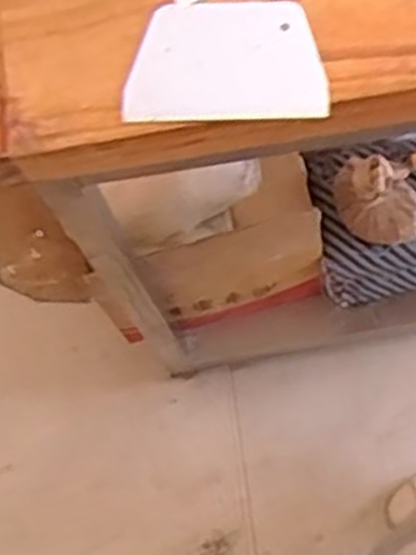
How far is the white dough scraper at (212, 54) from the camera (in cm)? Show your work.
Edges: (122, 92), (329, 86)
Physical size ≈ 16.2 cm
Size in pixels = sqrt((329 - 122)^2 + (92 - 86)^2) = 207 px
Focal length ≈ 830 px
Distance = focal length * physical size / size in pixels = 830 * 16.2 / 207 = 65.0 cm
